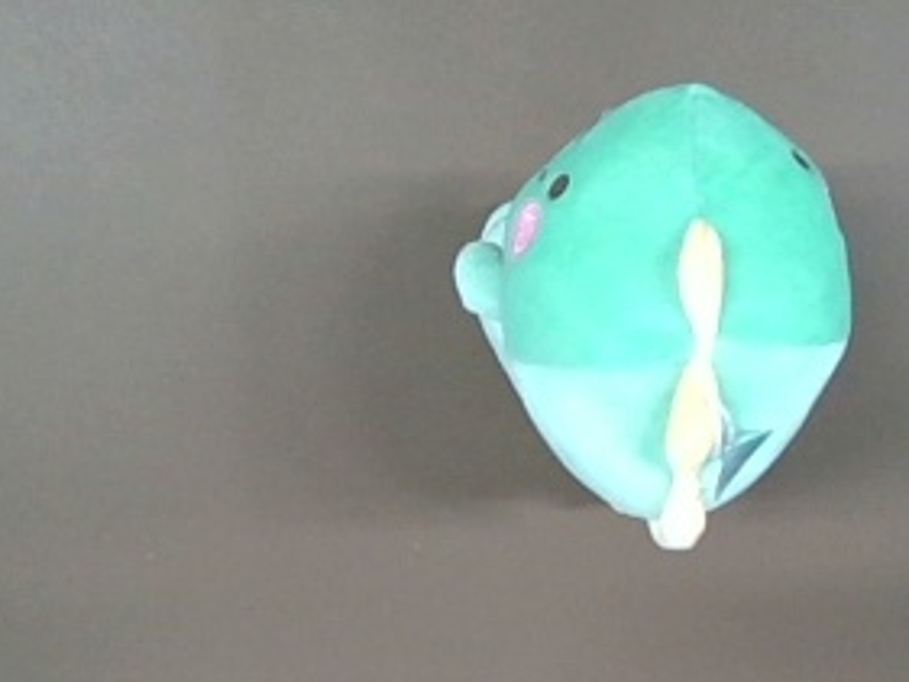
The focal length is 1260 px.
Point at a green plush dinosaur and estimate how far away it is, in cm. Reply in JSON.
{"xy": [661, 286], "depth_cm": 33.5}
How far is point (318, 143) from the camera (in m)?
0.500
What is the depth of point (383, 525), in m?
0.538
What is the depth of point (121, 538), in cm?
54.1
